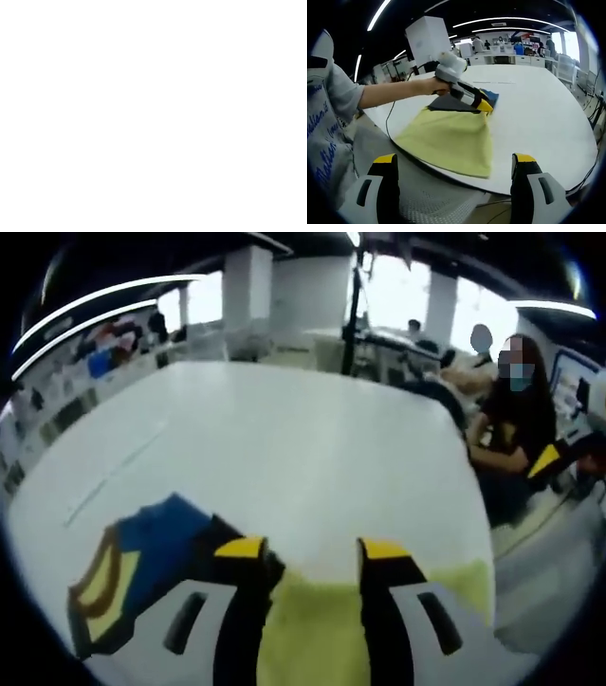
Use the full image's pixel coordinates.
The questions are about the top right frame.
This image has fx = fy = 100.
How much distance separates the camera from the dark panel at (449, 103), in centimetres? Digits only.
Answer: 46.7
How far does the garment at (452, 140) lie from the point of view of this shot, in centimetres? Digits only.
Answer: 29.3
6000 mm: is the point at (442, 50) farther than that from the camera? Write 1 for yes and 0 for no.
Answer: 0
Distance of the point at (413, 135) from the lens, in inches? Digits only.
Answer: 13.8
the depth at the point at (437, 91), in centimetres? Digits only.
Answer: 26.4
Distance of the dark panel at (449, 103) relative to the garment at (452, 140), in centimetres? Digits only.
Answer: 21.5
